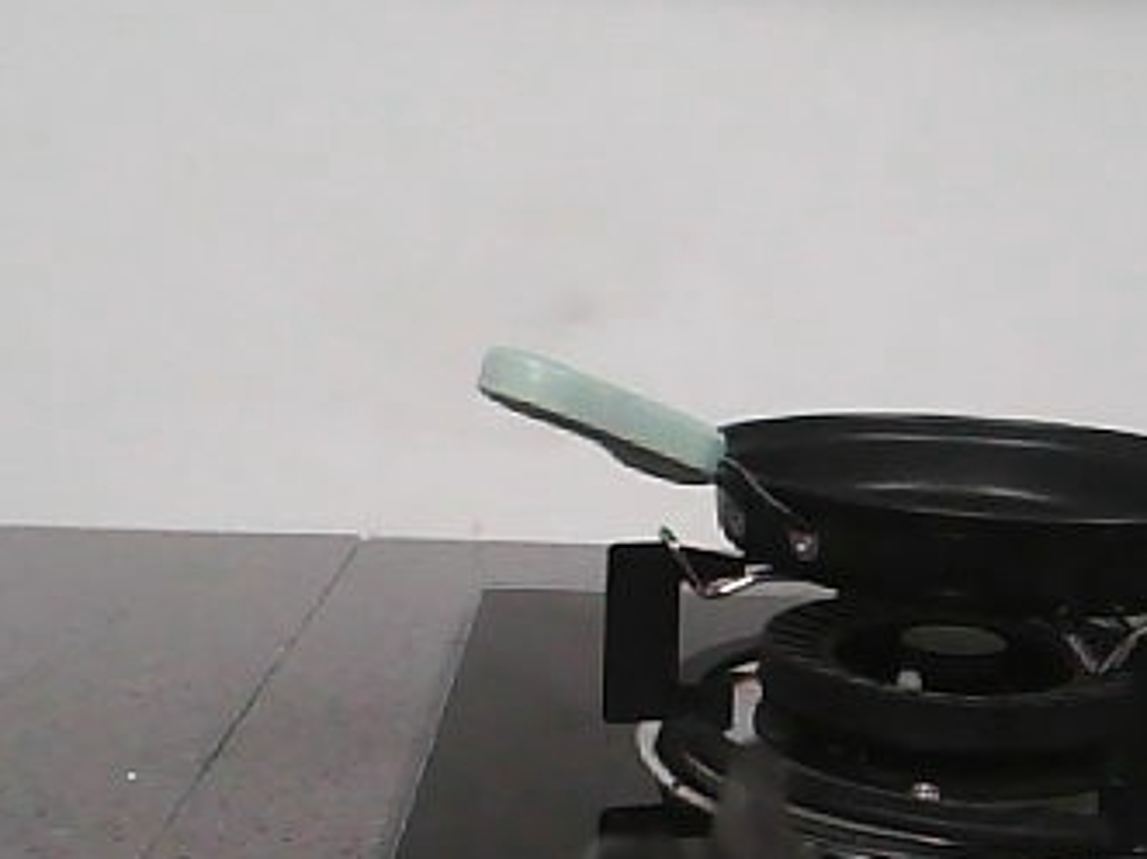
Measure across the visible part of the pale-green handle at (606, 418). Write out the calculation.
Physical size: about 6.2 cm
Opposite edges: (483, 367), (720, 466)
Size in the image = sqrt((720 - 483)^2 + (466 - 367)^2) = 257 px
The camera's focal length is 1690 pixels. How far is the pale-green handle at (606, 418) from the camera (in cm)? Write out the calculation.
Distance from the camera = focal length * physical size / size in the image = 1690 * 6.2 / 257 = 40.8 cm
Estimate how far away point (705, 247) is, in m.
0.718
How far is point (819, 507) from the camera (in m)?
0.399
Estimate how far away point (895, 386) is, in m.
0.739
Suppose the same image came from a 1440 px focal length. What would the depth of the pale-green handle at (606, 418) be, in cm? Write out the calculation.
Distance from the camera = focal length * physical size / size in the image = 1440 * 6.2 / 257 = 34.7 cm
